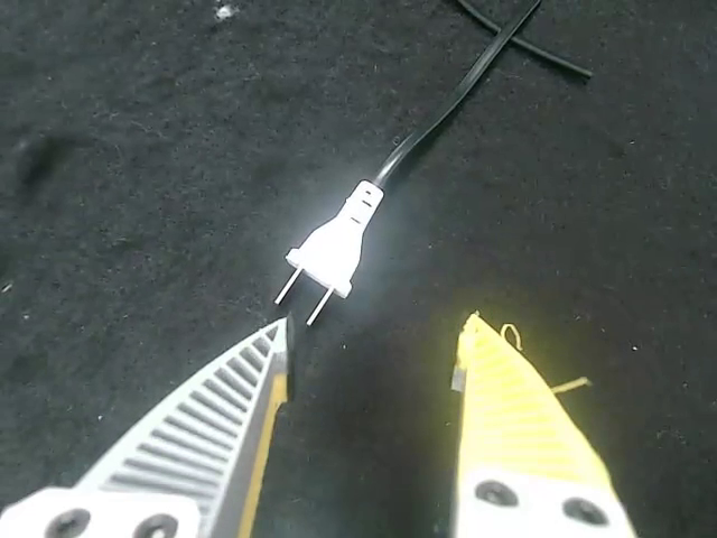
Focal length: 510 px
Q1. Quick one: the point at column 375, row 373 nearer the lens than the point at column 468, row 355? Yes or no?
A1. No

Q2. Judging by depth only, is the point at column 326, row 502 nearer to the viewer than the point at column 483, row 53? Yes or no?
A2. Yes

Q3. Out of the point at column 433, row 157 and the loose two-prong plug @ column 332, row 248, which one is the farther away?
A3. The point at column 433, row 157 is farther.

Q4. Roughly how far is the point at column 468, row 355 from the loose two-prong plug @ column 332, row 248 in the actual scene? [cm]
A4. My estimate is 6.9 cm.

